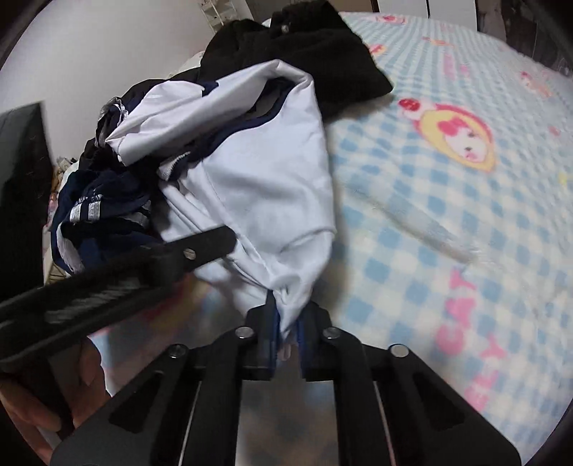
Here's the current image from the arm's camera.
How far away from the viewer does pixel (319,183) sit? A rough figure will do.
5 inches.

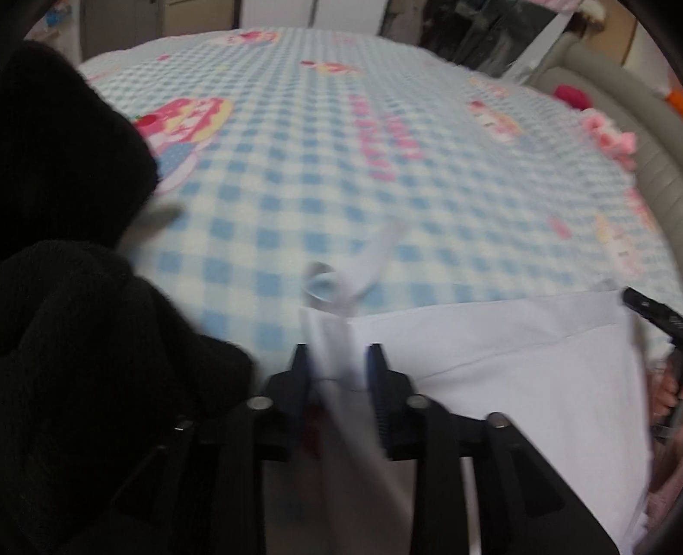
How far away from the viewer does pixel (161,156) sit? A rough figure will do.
7 inches.

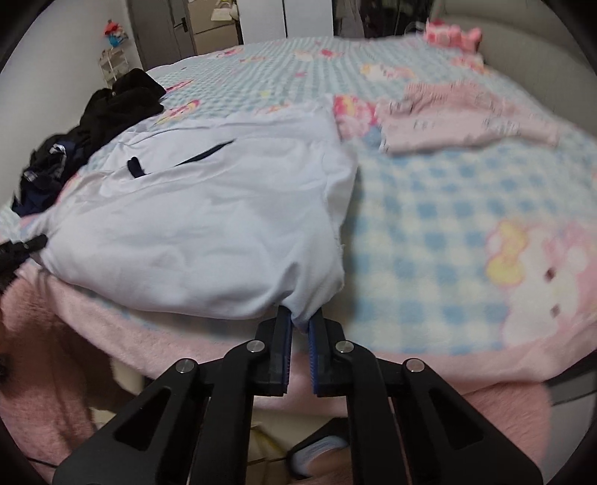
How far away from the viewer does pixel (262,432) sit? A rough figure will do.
16 inches.

